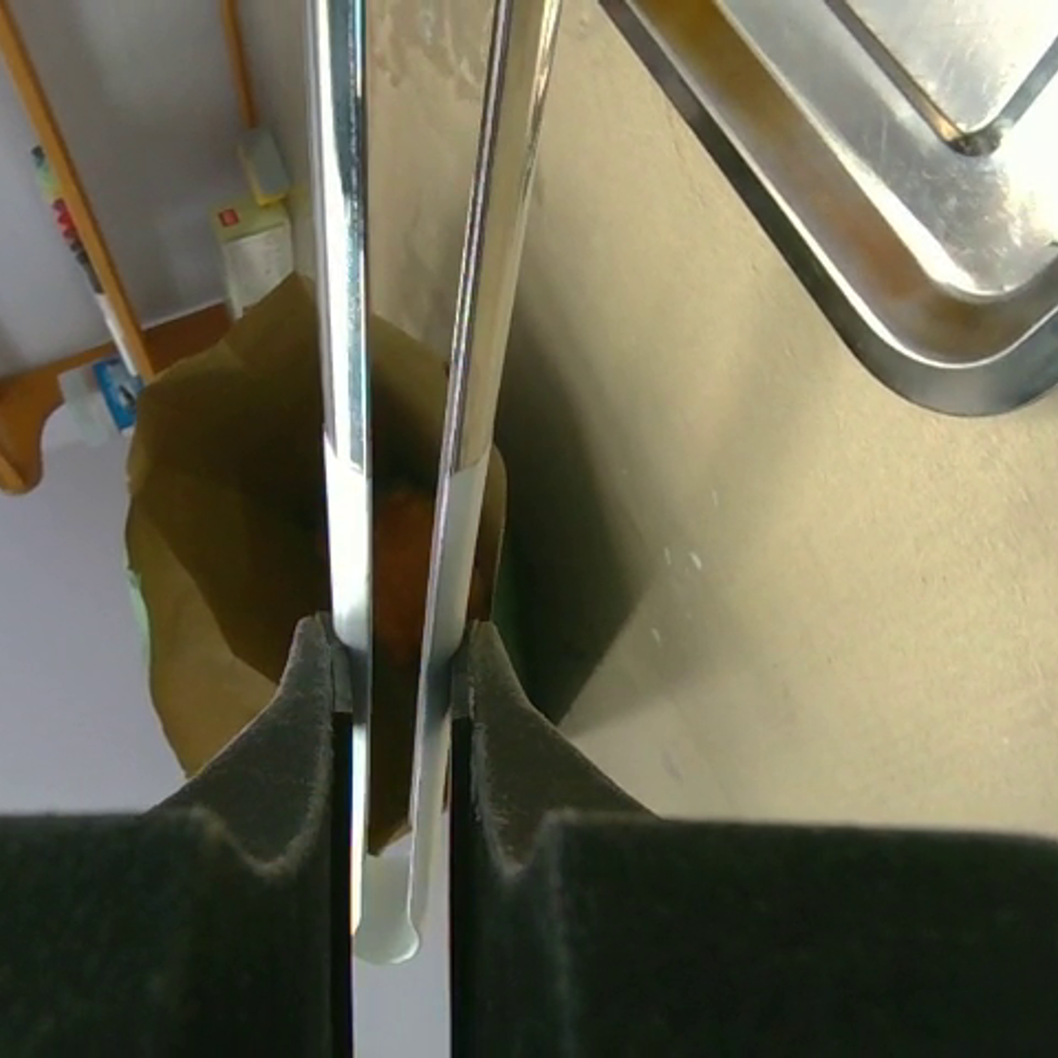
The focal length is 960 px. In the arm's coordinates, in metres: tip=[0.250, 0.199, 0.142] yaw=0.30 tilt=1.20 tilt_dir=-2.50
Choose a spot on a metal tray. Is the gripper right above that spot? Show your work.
Metal tray: pixel (1001, 159)
Where the gripper would land: (1033, 389)
Gap right in the image: about -0.036 m
Gap up in the image: about 0.015 m
Image right, in the arm's axes = (cos(yaw), sin(yaw)) = (cos(0.30), sin(0.30)) = (0.955, 0.296)
Image up, in the arm's axes = (-sin(yaw), cos(yaw)) = (-0.296, 0.955)
Move = gap right * image right + gap up * image up = -0.036 * (0.955, 0.296) + 0.015 * (-0.296, 0.955) = (-0.039, 0.004) m
New position = tip + move = (0.250, 0.199) + (-0.039, 0.004) = (0.211, 0.203) m
Distance to move = sqrt((-0.039)^2 + 0.004^2) = 0.039 m
Lined up (within 0.02 m)? 0.039 >= 0.02, so no
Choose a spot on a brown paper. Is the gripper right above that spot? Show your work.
Brown paper: pixel (228, 567)
Where the gripper would land: (1033, 389)
Gap right in the image: about -0.113 m
Gap up in the image: about -0.224 m
Image right, in the arm's axes = (cos(yaw), sin(yaw)) = (cos(0.30), sin(0.30)) = (0.955, 0.296)
Image up, in the arm's axes = (-sin(yaw), cos(yaw)) = (-0.296, 0.955)
Move = gap right * image right + gap up * image up = -0.113 * (0.955, 0.296) + (-0.224) * (-0.296, 0.955) = (-0.042, -0.247) m
New position = tip + move = (0.250, 0.199) + (-0.042, -0.247) = (0.208, -0.048) m
Distance to move = sqrt((-0.042)^2 + (-0.247)^2) = 0.251 m
Lined up (within 0.02 m)? 0.251 >= 0.02, so no
